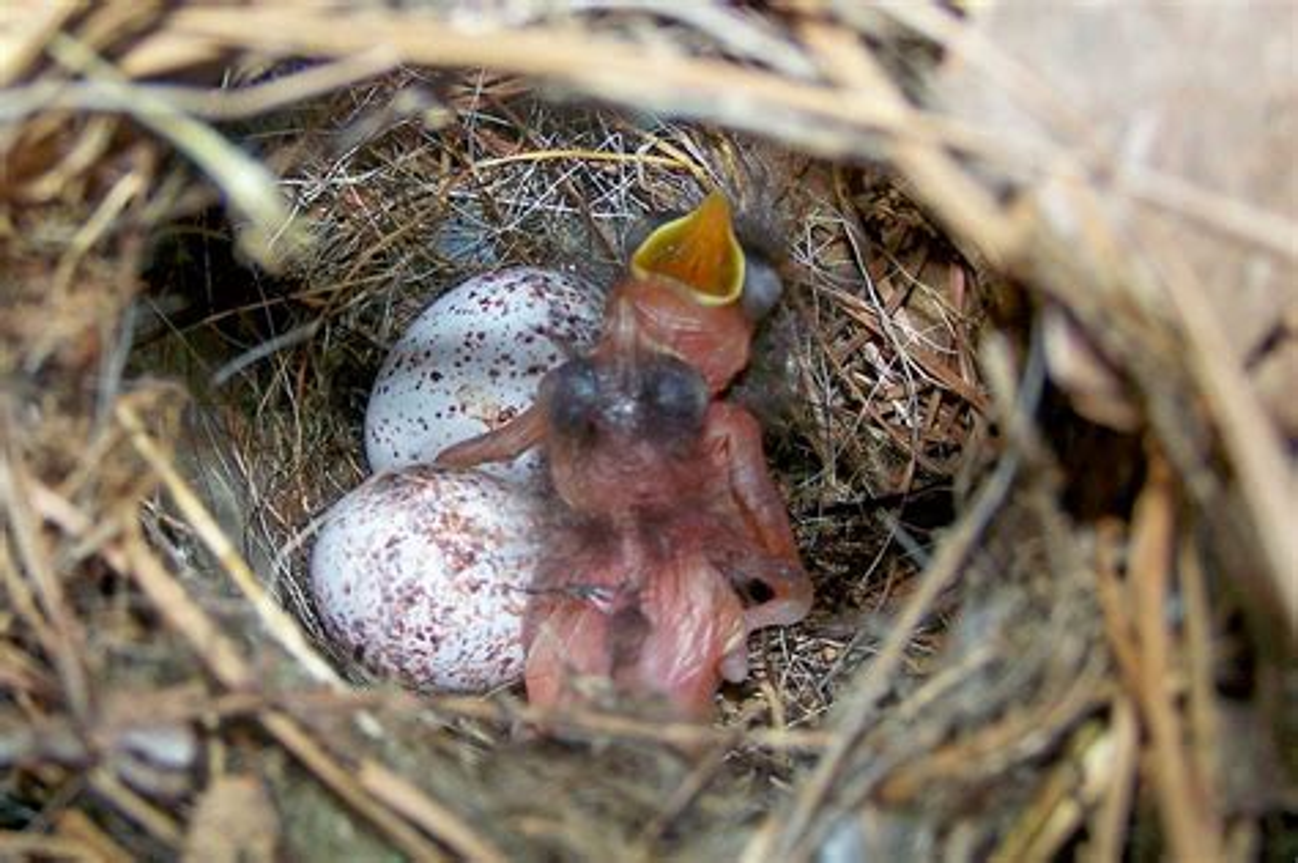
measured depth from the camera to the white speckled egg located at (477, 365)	6.3 in.
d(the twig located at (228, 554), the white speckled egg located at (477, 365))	1.6 in.
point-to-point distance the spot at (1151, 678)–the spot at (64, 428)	2.2 in.
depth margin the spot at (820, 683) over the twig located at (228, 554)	1.5 in.
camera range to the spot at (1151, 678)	4.4 in.
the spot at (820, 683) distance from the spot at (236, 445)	1.7 in.
